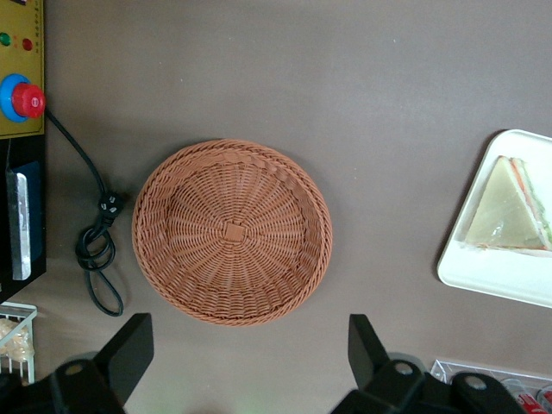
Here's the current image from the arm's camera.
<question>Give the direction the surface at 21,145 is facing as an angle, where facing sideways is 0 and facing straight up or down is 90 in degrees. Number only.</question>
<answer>6</answer>
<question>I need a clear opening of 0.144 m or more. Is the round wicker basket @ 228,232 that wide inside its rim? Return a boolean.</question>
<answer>true</answer>
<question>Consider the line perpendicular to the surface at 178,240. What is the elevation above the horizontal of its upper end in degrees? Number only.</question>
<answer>89</answer>
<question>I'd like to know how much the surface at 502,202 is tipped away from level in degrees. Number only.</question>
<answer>1</answer>
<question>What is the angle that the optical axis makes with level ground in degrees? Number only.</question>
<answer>73</answer>
